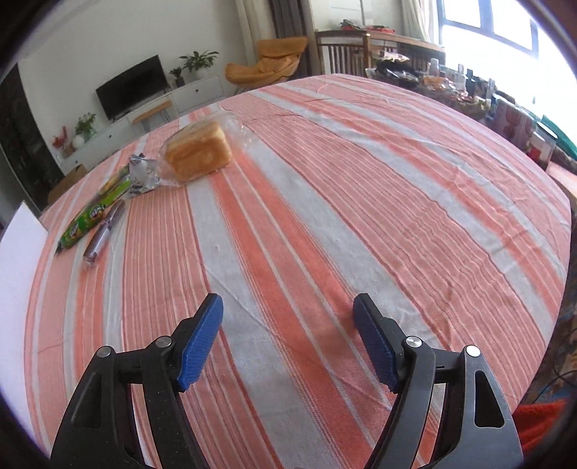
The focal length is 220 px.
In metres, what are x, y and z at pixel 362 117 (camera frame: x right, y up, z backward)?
(0.111, 0.175, -0.289)

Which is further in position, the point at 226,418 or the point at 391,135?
the point at 391,135

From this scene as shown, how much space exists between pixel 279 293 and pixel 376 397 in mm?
85

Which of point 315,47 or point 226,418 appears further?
point 315,47

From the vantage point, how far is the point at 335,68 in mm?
1732

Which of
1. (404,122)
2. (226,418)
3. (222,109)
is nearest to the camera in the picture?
(226,418)

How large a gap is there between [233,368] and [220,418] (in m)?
0.033

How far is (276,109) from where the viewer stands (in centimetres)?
35.4

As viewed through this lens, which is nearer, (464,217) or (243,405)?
(243,405)

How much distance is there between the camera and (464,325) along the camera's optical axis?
0.096m

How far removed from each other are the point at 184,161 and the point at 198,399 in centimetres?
21.8

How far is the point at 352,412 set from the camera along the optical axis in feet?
0.269

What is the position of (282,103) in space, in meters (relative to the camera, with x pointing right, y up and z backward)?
(-0.011, 0.250, -0.374)

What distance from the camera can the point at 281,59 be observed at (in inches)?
65.01

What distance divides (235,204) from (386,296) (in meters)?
0.144

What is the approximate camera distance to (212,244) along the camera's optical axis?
0.167m

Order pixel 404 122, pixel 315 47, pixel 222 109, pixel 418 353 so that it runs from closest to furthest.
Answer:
pixel 418 353 → pixel 404 122 → pixel 222 109 → pixel 315 47

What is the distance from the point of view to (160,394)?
4.5 centimetres

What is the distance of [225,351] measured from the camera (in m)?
0.113

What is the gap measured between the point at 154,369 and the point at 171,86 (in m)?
2.964

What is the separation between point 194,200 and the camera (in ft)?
0.685

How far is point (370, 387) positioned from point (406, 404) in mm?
57

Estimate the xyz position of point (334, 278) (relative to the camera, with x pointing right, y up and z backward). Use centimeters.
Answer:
(2.8, -2.7, -13.5)
